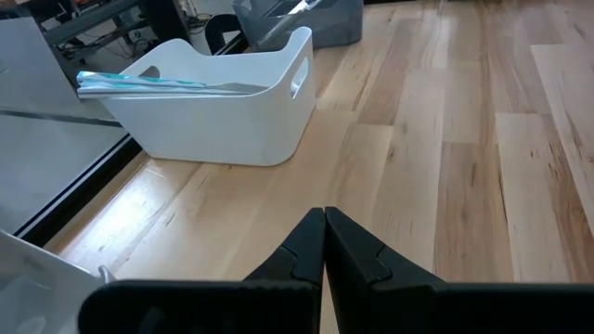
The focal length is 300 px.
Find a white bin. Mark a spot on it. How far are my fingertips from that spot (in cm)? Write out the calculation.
Where the fingertips would meet: pixel (327, 223), depth: about 11.0 cm
White bin: pixel (242, 130), depth: about 25.6 cm
Forward = object depth - fingertip depth = 25.6 - 11.0 = 14.6 cm
Right of the fingertips: about -5.8 cm
Down from the fingertips: about -5.3 cm
Distance = sqrt(forward^2 + right^2 + down^2) = sqrt(14.6^2 + (-5.8)^2 + (-5.3)^2) = 16.6 cm
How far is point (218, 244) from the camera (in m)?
0.23
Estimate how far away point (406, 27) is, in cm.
45.9
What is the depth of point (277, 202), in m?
0.25
